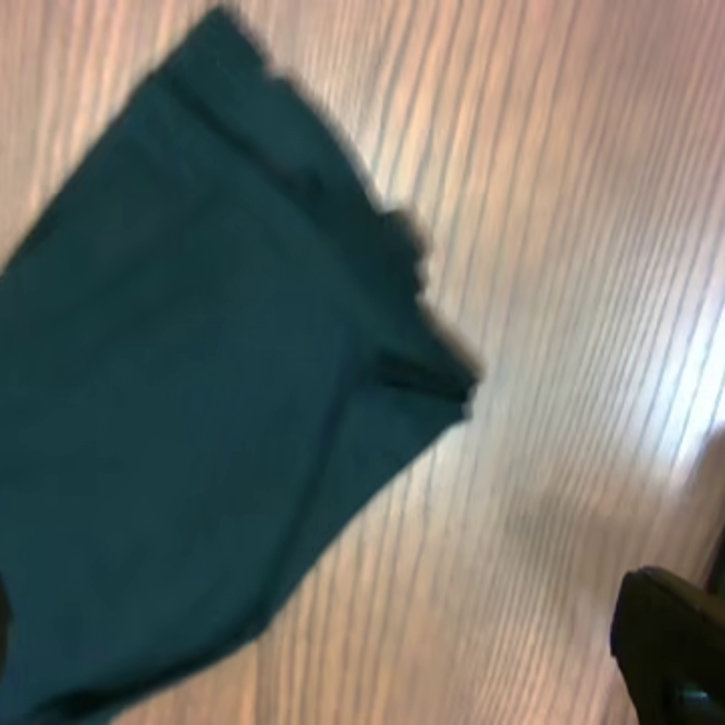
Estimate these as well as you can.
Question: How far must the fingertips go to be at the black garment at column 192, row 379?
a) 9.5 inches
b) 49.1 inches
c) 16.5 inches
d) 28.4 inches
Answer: a) 9.5 inches

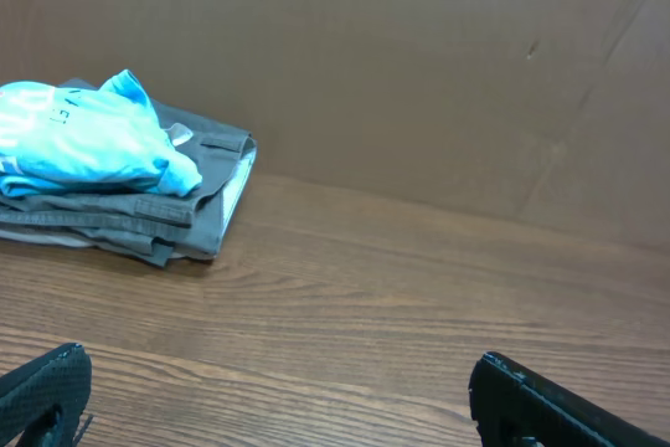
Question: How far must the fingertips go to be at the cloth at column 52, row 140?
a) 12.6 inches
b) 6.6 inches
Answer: a) 12.6 inches

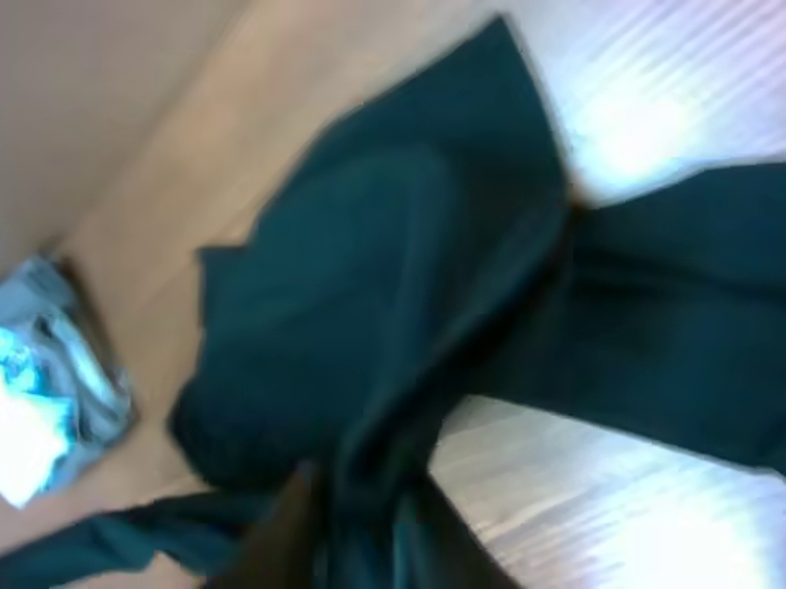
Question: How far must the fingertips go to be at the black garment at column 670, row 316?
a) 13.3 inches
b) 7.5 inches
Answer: a) 13.3 inches

